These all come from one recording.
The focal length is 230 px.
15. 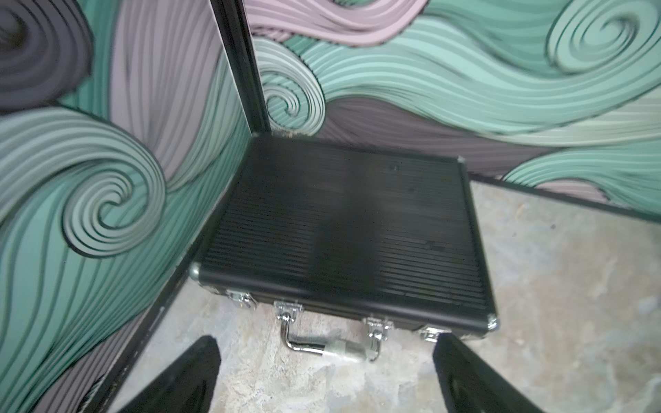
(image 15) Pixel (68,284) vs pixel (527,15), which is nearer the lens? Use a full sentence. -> In the depth comparison of pixel (68,284) and pixel (527,15), the closer one is pixel (68,284).
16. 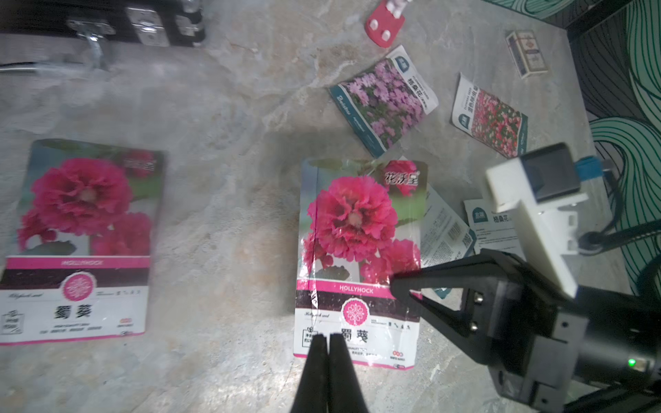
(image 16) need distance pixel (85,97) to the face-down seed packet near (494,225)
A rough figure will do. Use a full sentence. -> Pixel (85,97) and the face-down seed packet near (494,225) sit about 0.56 meters from each other.
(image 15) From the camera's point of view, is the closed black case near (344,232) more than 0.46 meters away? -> nope
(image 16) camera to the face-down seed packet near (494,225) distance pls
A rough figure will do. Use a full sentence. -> Relative to the camera, the face-down seed packet near (494,225) sits at a depth of 0.38 meters.
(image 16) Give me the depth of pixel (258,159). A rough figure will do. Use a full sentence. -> The range from the camera to pixel (258,159) is 0.28 meters.
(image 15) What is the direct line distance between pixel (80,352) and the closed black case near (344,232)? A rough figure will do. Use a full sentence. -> The actual distance between pixel (80,352) and the closed black case near (344,232) is close to 0.28 meters.
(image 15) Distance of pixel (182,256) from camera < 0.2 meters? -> nope
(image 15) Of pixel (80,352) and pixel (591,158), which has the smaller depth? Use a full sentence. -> Between pixel (80,352) and pixel (591,158), the lens is nearest to pixel (80,352).
